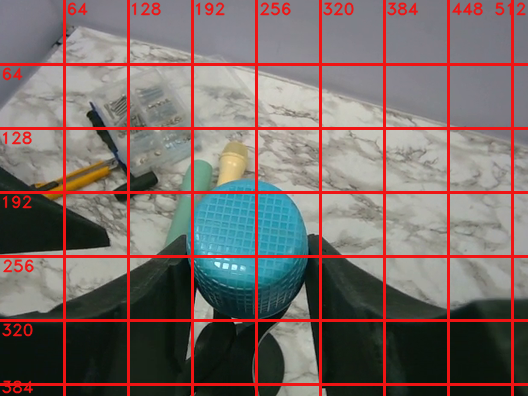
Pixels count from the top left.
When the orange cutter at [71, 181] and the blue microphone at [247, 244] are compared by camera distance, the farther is the orange cutter.
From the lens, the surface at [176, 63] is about 71 centimetres away.
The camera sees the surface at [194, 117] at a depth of 64 centimetres.
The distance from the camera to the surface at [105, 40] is 73 centimetres.
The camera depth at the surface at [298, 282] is 12 centimetres.
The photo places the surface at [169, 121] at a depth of 63 centimetres.
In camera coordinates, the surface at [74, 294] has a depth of 48 centimetres.
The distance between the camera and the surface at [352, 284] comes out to 9 centimetres.
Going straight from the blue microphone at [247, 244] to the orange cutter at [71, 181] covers 54 centimetres.
